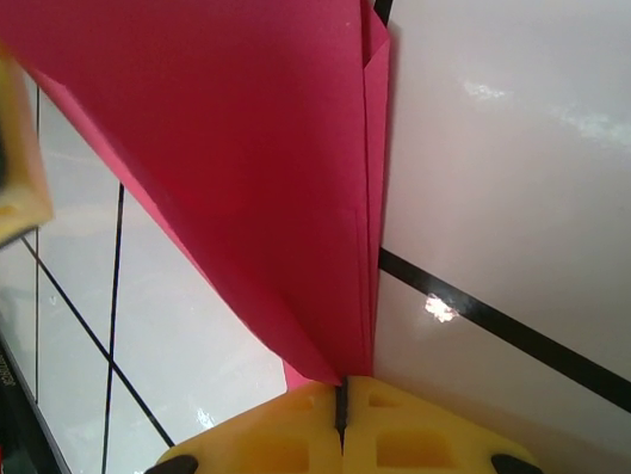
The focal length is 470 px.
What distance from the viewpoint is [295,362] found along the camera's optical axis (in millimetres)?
88

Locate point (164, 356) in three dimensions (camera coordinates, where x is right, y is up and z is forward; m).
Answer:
(-0.051, -0.040, 0.160)

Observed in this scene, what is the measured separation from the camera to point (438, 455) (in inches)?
2.74

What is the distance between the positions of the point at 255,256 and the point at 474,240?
40mm

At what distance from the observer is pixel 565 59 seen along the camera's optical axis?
62 mm

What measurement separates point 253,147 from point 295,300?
1.16 inches

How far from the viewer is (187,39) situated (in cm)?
8.2

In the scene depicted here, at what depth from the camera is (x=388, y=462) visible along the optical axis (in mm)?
72

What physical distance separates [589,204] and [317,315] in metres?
0.050

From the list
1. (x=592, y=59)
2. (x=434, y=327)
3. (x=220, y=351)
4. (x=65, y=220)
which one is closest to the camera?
(x=592, y=59)

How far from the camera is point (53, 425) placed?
0.274 meters

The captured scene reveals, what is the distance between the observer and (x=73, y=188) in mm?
207

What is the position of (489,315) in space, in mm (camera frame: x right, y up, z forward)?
(28, -12, 74)

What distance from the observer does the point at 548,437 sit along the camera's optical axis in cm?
6.9

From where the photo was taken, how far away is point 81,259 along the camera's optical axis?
20.9cm

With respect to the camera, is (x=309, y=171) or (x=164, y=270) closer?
(x=309, y=171)

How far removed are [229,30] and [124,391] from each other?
0.510ft

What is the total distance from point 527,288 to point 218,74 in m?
0.063

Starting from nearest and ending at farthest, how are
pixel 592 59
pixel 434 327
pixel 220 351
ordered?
pixel 592 59 < pixel 434 327 < pixel 220 351

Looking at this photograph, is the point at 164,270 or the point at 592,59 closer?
the point at 592,59

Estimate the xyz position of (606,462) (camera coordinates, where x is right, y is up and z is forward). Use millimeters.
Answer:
(40, -31, 64)

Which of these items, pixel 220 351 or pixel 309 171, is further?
pixel 220 351
